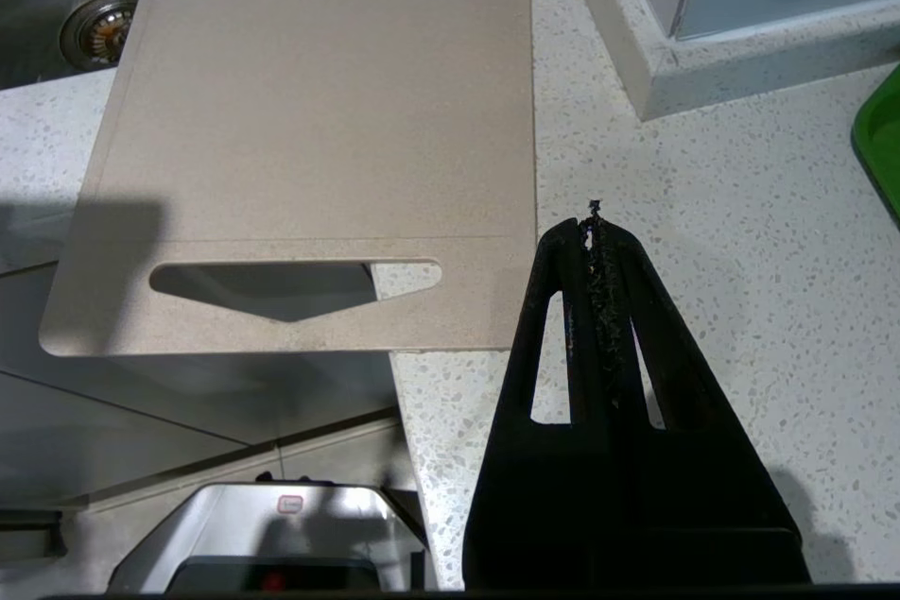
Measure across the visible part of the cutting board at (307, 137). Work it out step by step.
Physical size ~ 25.1 cm
Endpoints: (97, 137), (532, 137)
Size in the image = 532 - 97 = 435 px
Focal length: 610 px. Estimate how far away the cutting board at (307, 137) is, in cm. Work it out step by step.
Depth = focal length * physical size / size in the image = 610 * 25.1 / 435 = 35.2 cm
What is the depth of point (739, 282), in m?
0.32
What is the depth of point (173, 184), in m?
0.34
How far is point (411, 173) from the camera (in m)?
0.34
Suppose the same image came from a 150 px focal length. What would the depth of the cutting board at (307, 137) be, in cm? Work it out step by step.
Depth = focal length * physical size / size in the image = 150 * 25.1 / 435 = 8.7 cm
